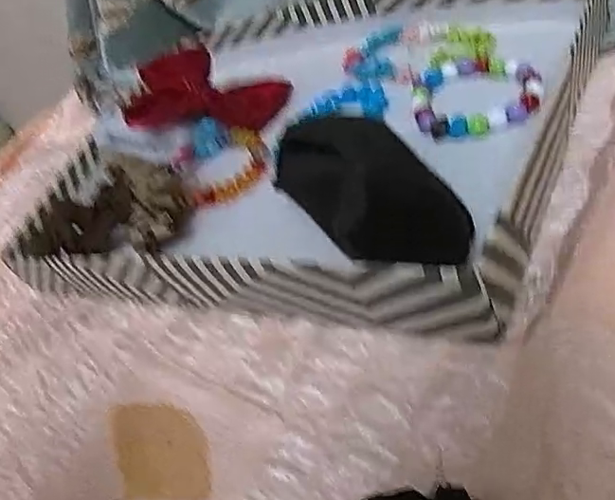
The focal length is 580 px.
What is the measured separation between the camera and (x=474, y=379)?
170 millimetres

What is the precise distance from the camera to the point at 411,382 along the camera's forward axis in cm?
18.1

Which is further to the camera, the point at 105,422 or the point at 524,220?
the point at 105,422

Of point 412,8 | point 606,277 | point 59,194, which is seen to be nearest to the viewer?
point 606,277

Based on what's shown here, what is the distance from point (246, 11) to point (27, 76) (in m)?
0.454

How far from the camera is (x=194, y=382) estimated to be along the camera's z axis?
9.14 inches

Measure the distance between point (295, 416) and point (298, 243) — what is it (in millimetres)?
88

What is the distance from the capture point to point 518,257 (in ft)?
0.586

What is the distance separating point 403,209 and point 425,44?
0.191m

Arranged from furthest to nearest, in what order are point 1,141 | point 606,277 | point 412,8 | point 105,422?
point 1,141
point 412,8
point 105,422
point 606,277

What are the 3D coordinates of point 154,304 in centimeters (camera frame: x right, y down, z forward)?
(-7.6, 2.3, 28.5)

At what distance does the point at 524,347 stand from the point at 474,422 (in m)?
0.028

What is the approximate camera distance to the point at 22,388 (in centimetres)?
29.9

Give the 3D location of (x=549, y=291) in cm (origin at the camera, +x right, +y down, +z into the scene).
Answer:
(7.7, 1.2, 17.6)

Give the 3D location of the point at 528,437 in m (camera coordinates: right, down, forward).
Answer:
(0.059, 0.050, 0.142)

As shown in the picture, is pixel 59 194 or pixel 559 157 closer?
pixel 559 157

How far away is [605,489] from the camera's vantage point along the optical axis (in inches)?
4.78

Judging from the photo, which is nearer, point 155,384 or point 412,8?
point 155,384

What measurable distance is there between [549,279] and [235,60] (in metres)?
0.346

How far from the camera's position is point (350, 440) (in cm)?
17.6

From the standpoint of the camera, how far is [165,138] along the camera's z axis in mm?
369

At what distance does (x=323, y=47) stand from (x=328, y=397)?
28.3 cm

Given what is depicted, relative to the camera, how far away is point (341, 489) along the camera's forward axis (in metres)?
0.165
